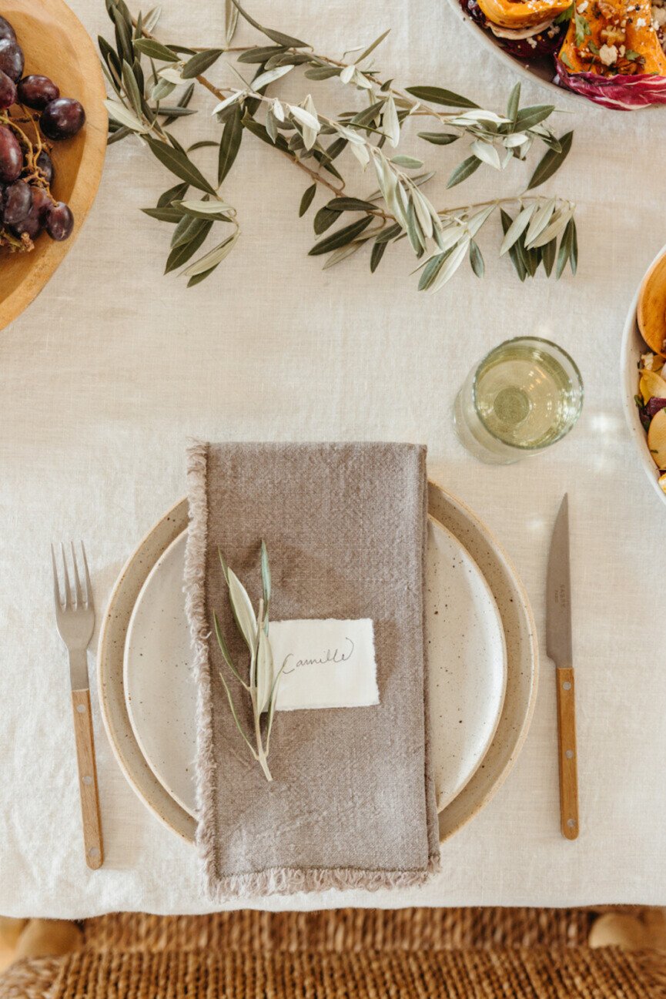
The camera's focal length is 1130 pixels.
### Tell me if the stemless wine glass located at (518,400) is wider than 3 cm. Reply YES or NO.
YES

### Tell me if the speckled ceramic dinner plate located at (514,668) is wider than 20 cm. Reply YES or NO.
YES

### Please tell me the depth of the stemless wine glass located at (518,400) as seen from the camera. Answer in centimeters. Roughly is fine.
~73 cm

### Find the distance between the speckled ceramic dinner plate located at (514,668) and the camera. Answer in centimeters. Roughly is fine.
~70 cm

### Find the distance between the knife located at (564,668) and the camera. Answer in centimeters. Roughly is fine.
~73 cm

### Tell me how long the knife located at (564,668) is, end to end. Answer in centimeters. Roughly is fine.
~22 cm

